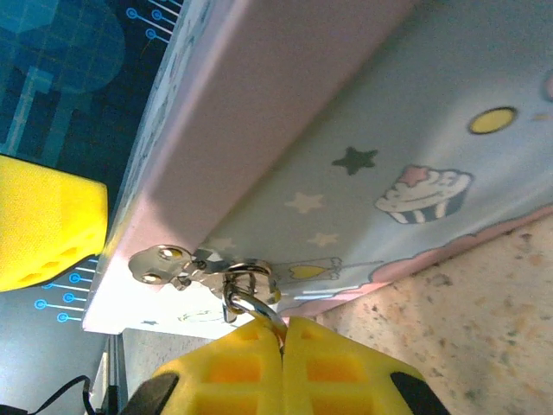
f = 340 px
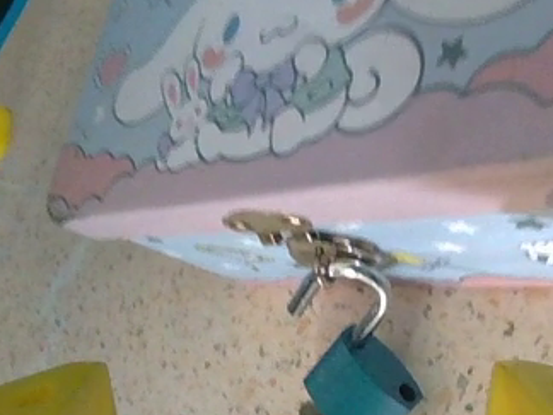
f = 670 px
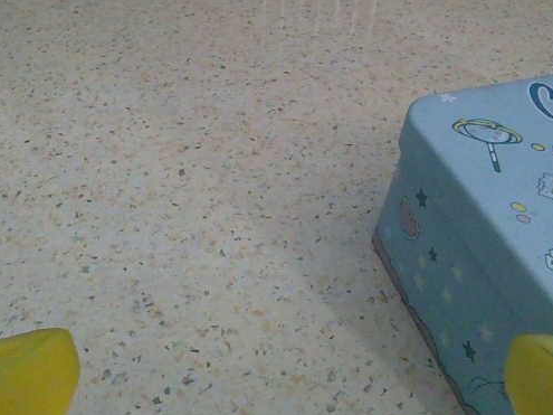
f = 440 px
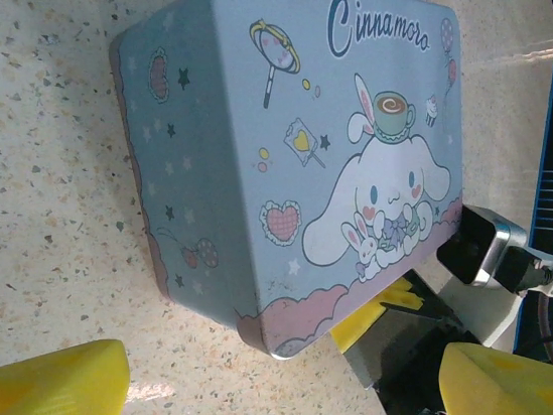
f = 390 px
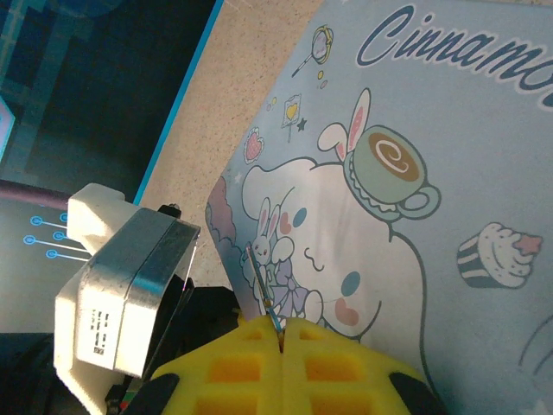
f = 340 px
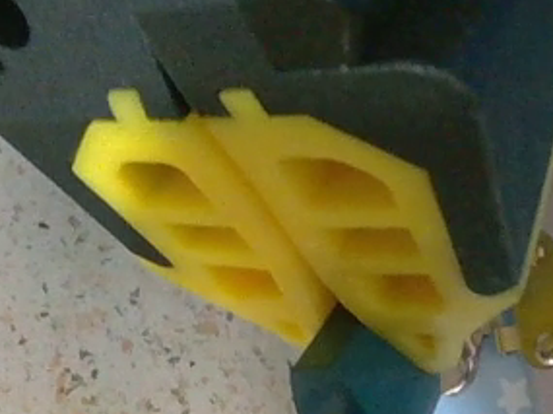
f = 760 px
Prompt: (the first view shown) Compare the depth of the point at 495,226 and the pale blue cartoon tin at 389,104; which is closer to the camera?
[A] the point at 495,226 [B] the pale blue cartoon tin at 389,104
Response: [B] the pale blue cartoon tin at 389,104

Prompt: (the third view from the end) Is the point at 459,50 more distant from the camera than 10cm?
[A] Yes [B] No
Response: [A] Yes

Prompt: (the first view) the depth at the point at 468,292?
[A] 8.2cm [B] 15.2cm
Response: [A] 8.2cm

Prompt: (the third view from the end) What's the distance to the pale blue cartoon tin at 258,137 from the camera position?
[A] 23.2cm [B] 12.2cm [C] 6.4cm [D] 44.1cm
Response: [B] 12.2cm

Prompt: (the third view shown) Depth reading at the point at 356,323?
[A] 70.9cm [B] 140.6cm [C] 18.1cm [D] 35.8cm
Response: [C] 18.1cm

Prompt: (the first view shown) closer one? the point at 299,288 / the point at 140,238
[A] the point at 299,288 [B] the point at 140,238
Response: [B] the point at 140,238

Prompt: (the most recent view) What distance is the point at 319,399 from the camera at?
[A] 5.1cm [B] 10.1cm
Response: [B] 10.1cm

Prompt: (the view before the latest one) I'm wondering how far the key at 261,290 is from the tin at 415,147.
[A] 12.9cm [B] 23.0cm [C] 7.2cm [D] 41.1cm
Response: [C] 7.2cm

